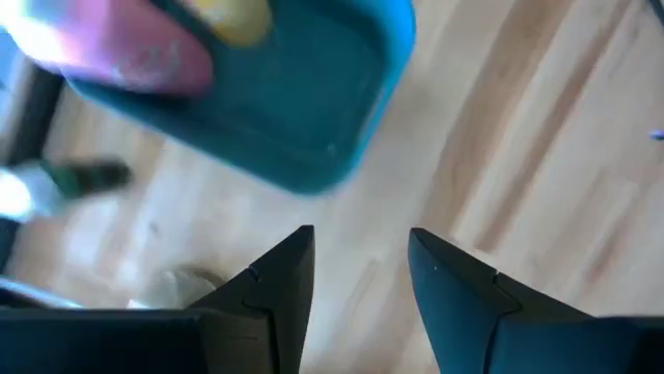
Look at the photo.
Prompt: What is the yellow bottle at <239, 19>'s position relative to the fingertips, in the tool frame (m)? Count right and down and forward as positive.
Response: (-0.073, -0.085, +0.146)

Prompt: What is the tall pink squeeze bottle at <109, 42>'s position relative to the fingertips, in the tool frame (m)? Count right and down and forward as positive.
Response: (-0.115, -0.067, +0.072)

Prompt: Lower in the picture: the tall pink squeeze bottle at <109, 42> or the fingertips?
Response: the fingertips

